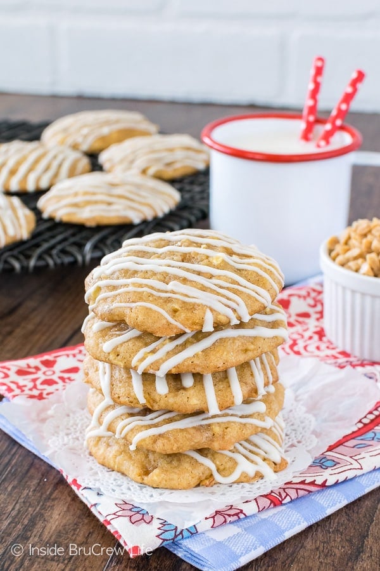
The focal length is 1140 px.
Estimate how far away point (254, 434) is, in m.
0.441
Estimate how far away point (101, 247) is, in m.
0.599
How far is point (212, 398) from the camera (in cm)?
41.4
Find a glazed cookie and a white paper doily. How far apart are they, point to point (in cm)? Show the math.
Glazed cookie: at (185, 344), depth ≈ 41.1 cm
White paper doily: at (127, 489), depth ≈ 42.0 cm
Offset across the image ≈ 5.8 cm
Depth offset = 42.0 - 41.1 = 0.9 cm
Distance = √(offset across the image² + depth offset²) = √(5.8² + 0.9²) = 5.9 cm
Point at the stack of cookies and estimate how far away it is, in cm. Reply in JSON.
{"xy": [185, 361], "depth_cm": 40.6}
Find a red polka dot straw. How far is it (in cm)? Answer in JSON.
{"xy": [311, 99], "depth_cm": 60.3}
